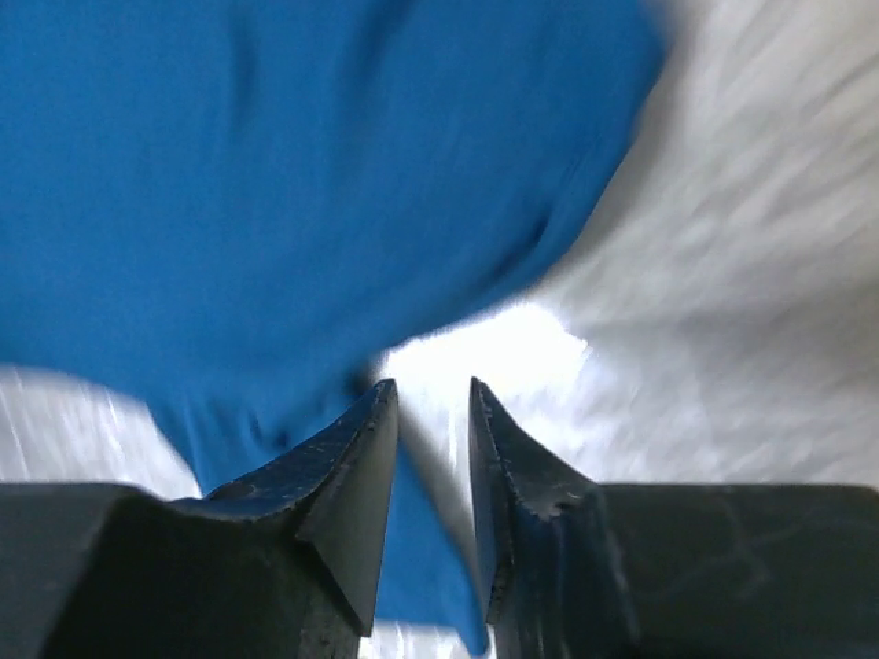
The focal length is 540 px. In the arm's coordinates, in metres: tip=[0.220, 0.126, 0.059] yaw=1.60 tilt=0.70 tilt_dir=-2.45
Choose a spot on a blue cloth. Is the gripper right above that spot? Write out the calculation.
Blue cloth: pixel (257, 192)
Spot straight below the gripper: (505, 334)
Gap right in the picture ≈ -0.109 m
Gap up in the picture ≈ 0.045 m
Picture right, in the arm's axes = (cos(yaw), sin(yaw)) = (cos(1.60), sin(1.60)) = (-0.029, 1.000)
Picture up, in the arm's axes = (-sin(yaw), cos(yaw)) = (-1.000, -0.029)
Move = gap right × picture right + gap up × picture up = -0.109 × (-0.029, 1.000) + 0.045 × (-1.000, -0.029) = (-0.042, -0.110) m
New position = tip + move = (0.220, 0.126) + (-0.042, -0.110) = (0.178, 0.016) m
Length of the move = √((-0.042)² + (-0.110)²) = 0.118 m
Lined up (within 0.02 m)? 0.118 ≥ 0.02, so no
